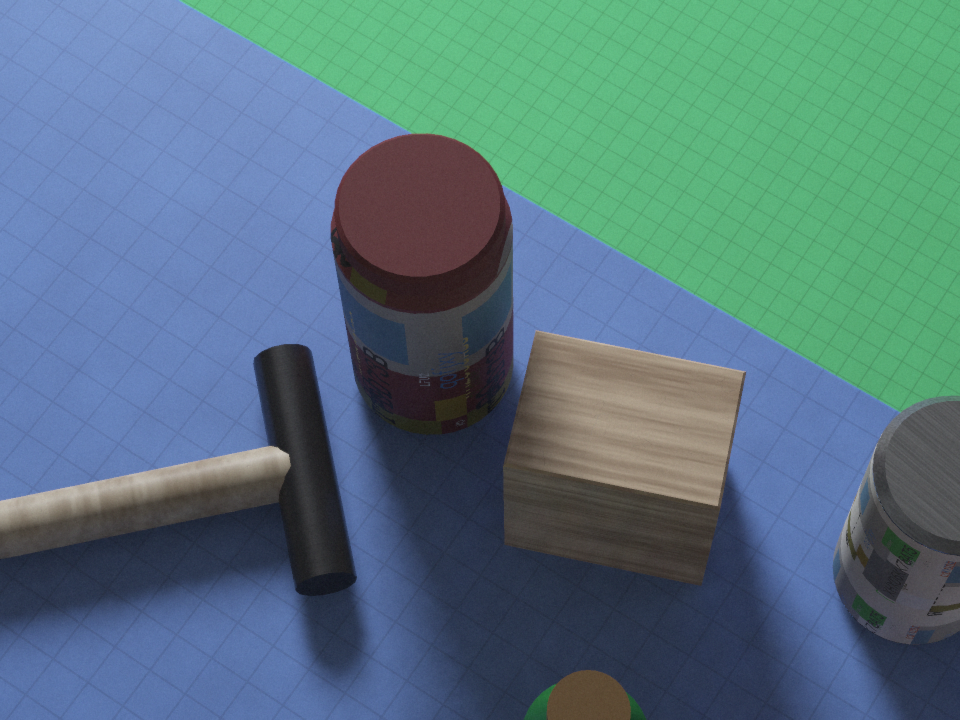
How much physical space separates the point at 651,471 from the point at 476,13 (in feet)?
4.056

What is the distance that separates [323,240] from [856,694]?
321 mm

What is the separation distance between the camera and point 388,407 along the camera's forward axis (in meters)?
0.923

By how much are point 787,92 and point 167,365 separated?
1123mm

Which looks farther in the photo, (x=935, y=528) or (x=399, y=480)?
(x=399, y=480)

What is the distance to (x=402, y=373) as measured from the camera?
0.881 m

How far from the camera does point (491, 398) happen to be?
0.930 metres

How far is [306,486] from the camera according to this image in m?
0.907

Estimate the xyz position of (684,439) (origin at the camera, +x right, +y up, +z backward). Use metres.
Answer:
(0.082, -0.032, -0.839)

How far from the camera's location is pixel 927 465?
2.636ft

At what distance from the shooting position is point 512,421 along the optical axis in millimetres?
947

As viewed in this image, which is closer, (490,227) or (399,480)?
(490,227)

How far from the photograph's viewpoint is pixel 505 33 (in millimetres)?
1999

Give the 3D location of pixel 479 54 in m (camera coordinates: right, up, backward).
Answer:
(0.000, 0.290, -1.990)

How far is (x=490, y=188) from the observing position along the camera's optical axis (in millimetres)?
824

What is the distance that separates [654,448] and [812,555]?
121 mm

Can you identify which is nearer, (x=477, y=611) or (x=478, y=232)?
(x=478, y=232)
